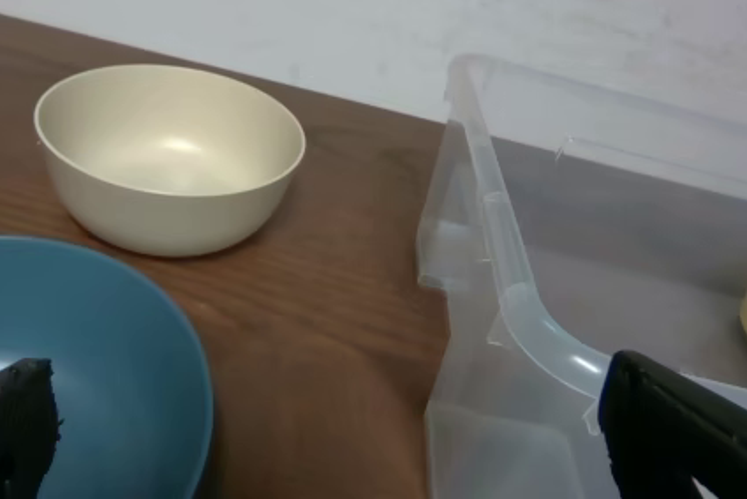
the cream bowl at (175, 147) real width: 15 centimeters.
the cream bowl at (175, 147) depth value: 44 centimeters.
